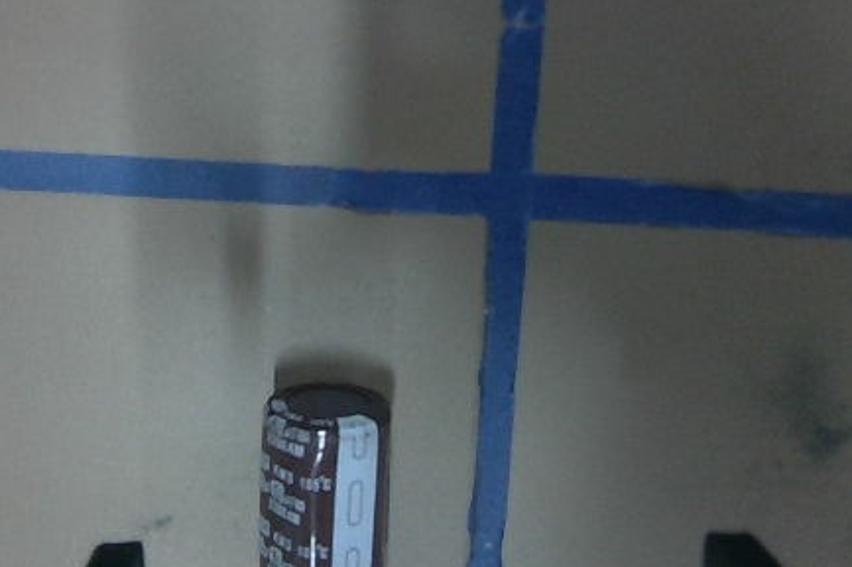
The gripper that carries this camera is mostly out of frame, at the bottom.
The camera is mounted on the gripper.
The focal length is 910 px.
The distance between the camera and the capacitor comes out to 20cm.
For alignment with the capacitor, the direction of travel is left.
